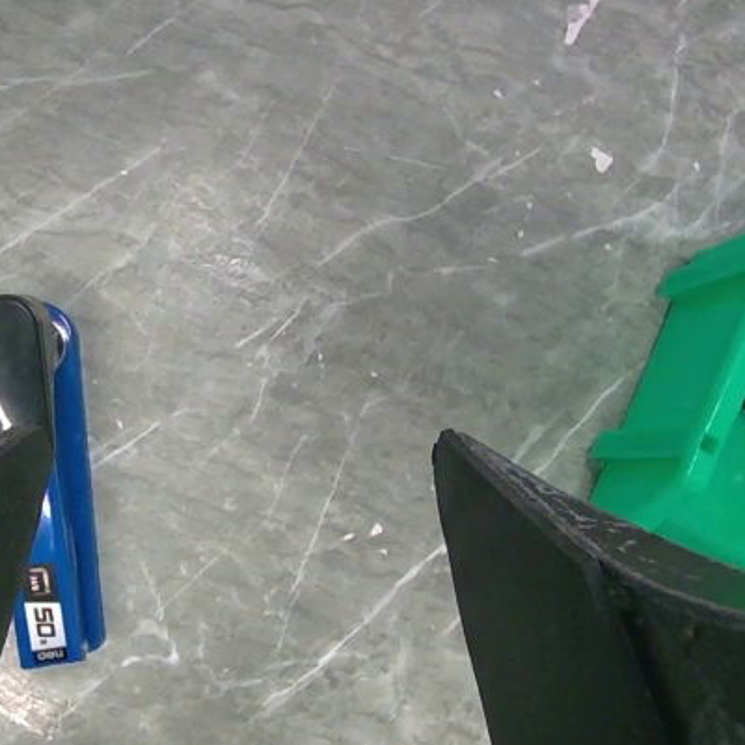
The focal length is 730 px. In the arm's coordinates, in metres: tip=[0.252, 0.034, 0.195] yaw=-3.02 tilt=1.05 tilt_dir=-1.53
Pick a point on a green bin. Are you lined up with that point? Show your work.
Green bin: pixel (699, 447)
Spot straight below the gripper: (220, 472)
Gap right in the picture ≈ 0.176 m
Gap up in the picture ≈ 0.009 m
Picture right, in the arm's axes = (cos(yaw), sin(yaw)) = (cos(-3.02), sin(-3.02)) = (-0.993, -0.121)
Picture up, in the arm's axes = (-sin(yaw), cos(yaw)) = (0.121, -0.993)
Move = gap right * picture right + gap up * picture up = 0.176 * (-0.993, -0.121) + 0.009 * (0.121, -0.993) = (-0.174, -0.030) m
Goal = tip + move = (0.252, 0.034) + (-0.174, -0.030) = (0.078, 0.004) m
Length of the move = sqrt((-0.174)^2 + (-0.030)^2) = 0.177 m
Lined up (within 0.02 m)? 0.177 >= 0.02, so no
